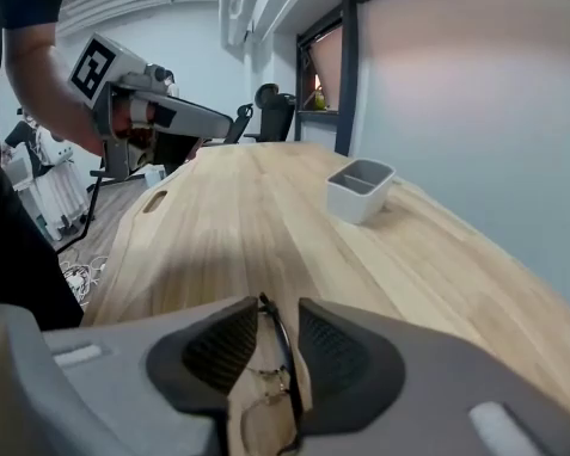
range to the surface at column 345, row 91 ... 38.0 inches
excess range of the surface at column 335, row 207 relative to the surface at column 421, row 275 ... 4.4 inches
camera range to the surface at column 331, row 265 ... 9.5 inches
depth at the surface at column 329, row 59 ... 45.7 inches
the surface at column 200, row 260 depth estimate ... 9.4 inches
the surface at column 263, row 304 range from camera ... 7.5 inches
